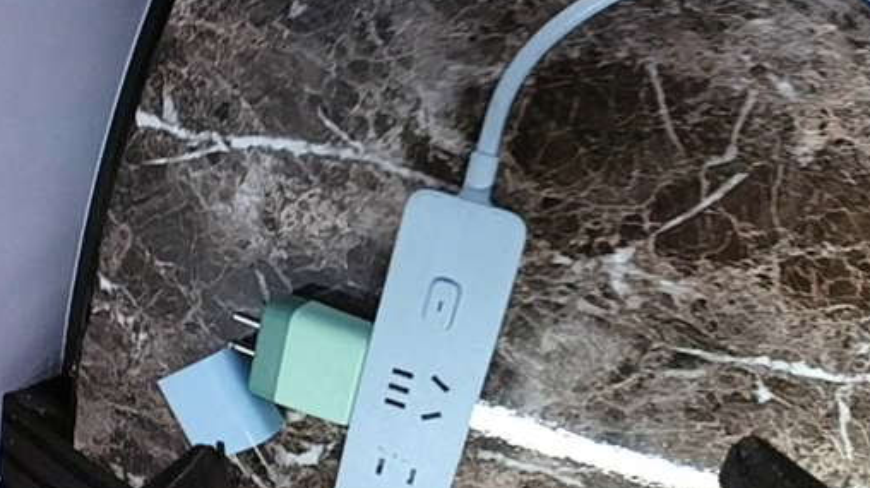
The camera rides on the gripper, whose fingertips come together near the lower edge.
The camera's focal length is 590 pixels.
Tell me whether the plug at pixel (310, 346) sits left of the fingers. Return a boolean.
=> True
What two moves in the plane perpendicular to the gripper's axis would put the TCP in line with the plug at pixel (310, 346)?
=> Left 6.3 cm, then down 5.8 cm
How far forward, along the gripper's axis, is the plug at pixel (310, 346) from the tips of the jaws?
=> 10.2 cm
